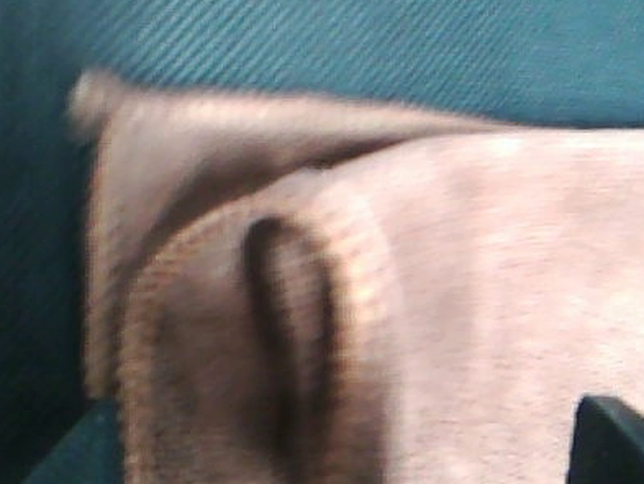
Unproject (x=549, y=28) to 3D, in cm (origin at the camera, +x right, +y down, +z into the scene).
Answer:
(5.2, -4.9, 18.5)

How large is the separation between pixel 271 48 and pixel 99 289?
5.4 cm

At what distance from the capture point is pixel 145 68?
13.8 cm

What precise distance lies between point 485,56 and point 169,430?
0.102 meters

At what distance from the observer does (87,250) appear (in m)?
0.131

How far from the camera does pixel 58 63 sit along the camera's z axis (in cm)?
13.2

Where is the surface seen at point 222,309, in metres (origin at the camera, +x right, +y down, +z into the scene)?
(-0.017, 0.011, 0.138)

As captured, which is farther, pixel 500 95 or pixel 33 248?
pixel 500 95

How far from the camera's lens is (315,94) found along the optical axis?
154mm

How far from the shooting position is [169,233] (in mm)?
135

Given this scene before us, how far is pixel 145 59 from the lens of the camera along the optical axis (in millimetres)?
138

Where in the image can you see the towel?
(561, 296)

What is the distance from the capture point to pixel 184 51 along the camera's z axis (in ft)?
0.463

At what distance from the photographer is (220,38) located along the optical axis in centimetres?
14.4

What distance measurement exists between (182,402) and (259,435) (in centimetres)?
1.6

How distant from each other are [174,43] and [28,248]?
0.042 meters
